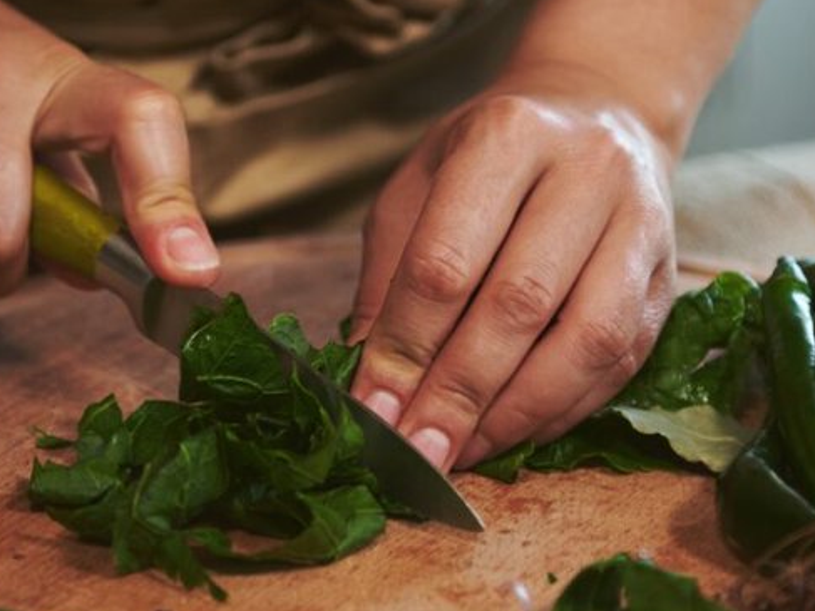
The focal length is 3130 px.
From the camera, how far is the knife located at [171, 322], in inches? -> Around 30.5 in.
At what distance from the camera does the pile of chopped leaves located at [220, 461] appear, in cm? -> Roughly 73.2 cm.
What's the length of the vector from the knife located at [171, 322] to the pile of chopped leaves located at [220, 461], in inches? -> Close to 2.2 in.
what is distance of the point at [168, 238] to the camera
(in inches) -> 30.2 in.
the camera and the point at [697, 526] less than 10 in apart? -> no
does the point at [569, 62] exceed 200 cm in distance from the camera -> no
